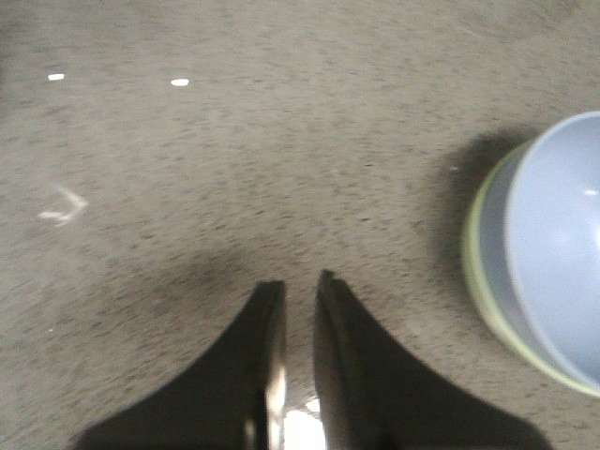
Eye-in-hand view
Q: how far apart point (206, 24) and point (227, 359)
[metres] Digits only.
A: 0.273
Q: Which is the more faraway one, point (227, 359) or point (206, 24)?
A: point (206, 24)
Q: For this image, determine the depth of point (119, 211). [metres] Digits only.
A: 0.270
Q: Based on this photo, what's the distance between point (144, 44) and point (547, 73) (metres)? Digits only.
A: 0.270
